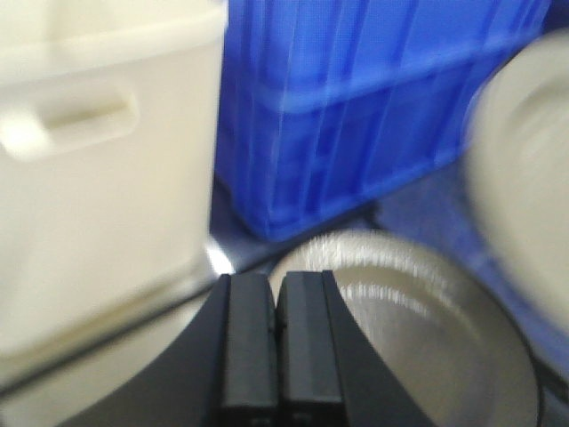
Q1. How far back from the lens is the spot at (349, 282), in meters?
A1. The depth is 0.389 meters.

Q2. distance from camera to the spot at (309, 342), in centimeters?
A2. 8.8 centimeters, roughly.

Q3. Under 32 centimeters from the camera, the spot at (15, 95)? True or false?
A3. True

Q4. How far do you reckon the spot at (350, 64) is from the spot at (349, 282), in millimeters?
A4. Somewhere around 196 millimeters.

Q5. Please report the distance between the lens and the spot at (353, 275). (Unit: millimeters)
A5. It's roughly 394 millimeters from the lens.

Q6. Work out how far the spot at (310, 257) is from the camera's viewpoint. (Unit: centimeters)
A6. Estimated at 38.8 centimeters.

